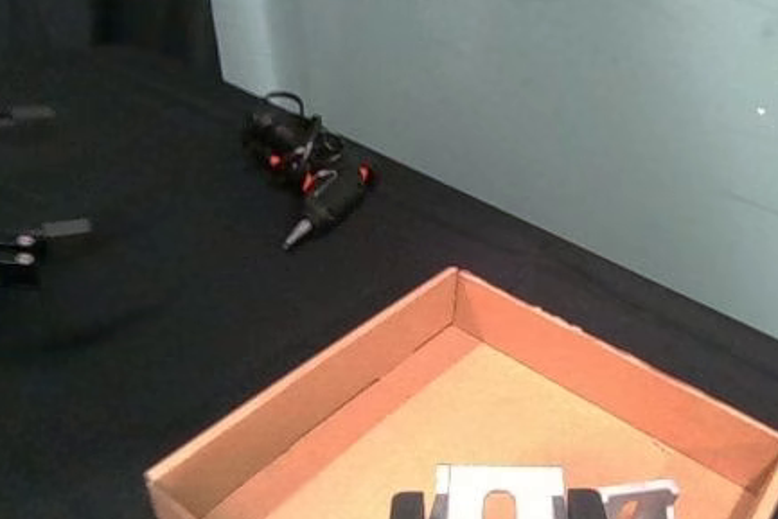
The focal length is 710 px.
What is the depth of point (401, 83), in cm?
94.7
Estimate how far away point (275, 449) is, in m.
0.333
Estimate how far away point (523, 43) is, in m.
0.795
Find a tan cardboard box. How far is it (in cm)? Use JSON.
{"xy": [462, 374], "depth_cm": 39.4}
